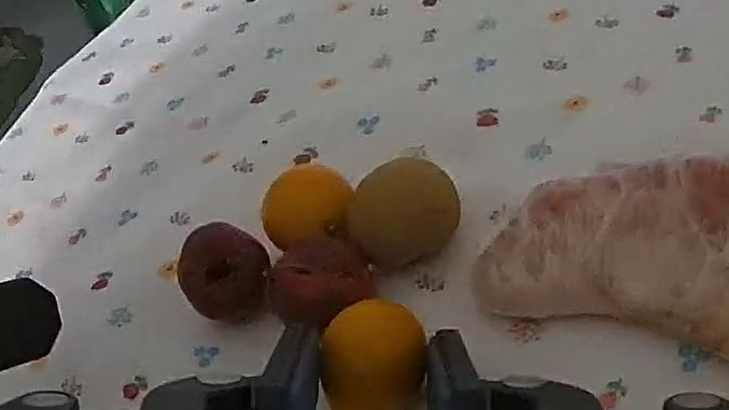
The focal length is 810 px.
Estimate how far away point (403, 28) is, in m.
0.29
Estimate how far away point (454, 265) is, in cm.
19.6
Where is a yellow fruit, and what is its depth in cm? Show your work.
Location: (305, 207)
Edge pixels: (262, 215), (351, 191)
Apparent size = sqrt((351 - 262)**2 + (215 - 191)**2) = 92 px
Real size ~ 2.4 cm
Distance = focal length * real size / apparent size = 810 * 2.4 / 92 = 21.1 cm
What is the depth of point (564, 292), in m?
0.17
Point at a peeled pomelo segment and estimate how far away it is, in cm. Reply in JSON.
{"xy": [706, 251], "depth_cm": 15.7}
